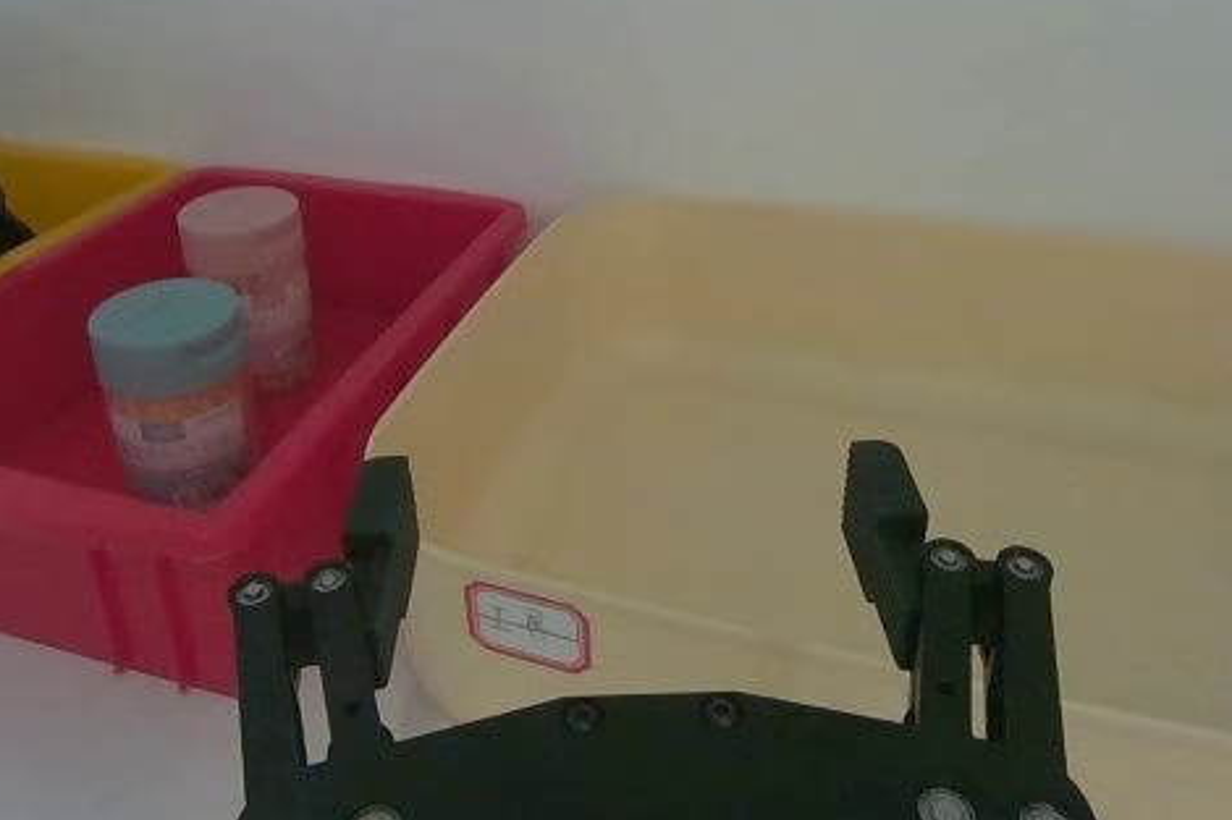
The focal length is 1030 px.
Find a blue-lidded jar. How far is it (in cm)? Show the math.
Position in the image: (169, 336)
Edge pixels: (109, 408), (245, 381)
Apparent size = sqrt((245 - 109)**2 + (408 - 381)**2) = 139 px
True size ~ 4.5 cm
Distance = focal length * true size / apparent size = 1030 * 4.5 / 139 = 33.3 cm
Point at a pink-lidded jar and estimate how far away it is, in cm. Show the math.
Position in the image: (245, 231)
Edge pixels: (235, 190), (260, 387)
Apparent size = sqrt((260 - 235)**2 + (387 - 190)**2) = 199 px
True size ~ 8.5 cm
Distance = focal length * true size / apparent size = 1030 * 8.5 / 199 = 44.0 cm
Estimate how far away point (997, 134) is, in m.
0.418
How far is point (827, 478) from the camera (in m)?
0.404
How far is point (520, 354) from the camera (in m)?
0.399
